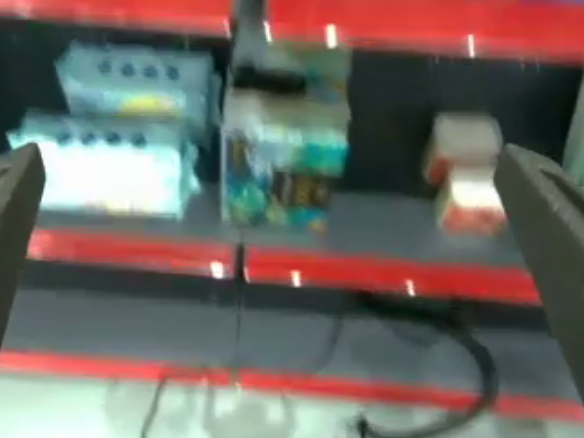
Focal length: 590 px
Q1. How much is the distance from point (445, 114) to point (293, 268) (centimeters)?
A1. 29.4

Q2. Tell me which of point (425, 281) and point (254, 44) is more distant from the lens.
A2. point (425, 281)

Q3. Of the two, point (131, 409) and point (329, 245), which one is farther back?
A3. point (131, 409)

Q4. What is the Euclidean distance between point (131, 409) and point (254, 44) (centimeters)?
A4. 75.1

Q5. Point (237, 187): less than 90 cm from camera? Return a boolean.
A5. true

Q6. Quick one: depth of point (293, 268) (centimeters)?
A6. 77.8

